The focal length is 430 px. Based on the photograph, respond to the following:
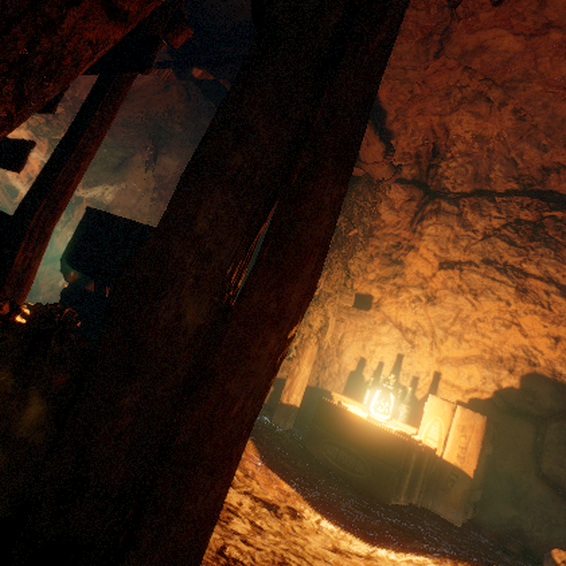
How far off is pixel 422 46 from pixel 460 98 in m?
0.81

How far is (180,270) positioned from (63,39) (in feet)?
3.16

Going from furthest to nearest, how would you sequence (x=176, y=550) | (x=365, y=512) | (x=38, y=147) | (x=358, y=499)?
1. (x=38, y=147)
2. (x=358, y=499)
3. (x=365, y=512)
4. (x=176, y=550)

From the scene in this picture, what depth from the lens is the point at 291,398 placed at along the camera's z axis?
595cm

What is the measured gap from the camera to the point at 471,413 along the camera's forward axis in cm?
488

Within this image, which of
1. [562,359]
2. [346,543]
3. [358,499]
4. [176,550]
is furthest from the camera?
[562,359]

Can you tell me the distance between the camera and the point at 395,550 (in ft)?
10.4

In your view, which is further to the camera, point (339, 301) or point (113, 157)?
point (113, 157)

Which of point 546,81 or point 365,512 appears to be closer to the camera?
point 365,512

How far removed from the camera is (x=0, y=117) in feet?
4.40

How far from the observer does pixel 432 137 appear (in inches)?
233

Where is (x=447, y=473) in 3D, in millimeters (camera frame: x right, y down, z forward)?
(1630, 1893, 4833)

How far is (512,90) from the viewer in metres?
4.92

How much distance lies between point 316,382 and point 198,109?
553 cm

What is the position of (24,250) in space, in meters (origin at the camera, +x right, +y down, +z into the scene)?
(-1.58, -0.20, 2.49)

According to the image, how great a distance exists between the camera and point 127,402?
127 centimetres

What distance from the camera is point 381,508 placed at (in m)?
4.38

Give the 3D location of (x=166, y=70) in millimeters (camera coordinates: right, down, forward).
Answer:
(-1775, -3221, 6032)

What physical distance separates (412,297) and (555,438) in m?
2.08

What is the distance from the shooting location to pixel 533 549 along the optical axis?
4.83 meters

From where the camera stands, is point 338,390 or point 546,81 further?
point 338,390

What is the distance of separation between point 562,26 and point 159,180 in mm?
7444

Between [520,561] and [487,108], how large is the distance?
466 cm
